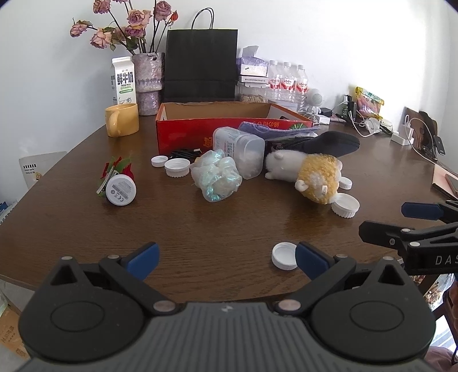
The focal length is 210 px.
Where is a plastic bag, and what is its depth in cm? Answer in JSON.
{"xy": [215, 174], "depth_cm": 25.0}
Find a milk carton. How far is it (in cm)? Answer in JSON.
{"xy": [123, 74], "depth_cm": 57.3}
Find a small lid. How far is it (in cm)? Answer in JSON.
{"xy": [345, 184], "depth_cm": 31.7}
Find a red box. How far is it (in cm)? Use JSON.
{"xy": [183, 126], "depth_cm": 36.8}
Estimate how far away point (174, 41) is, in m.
0.593
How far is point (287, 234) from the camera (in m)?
0.229
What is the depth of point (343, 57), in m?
0.743
